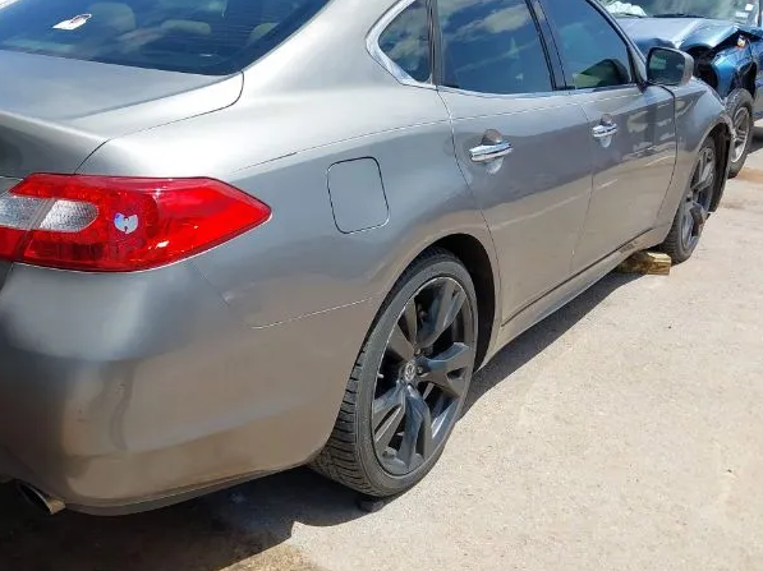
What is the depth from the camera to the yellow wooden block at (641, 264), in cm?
481.6
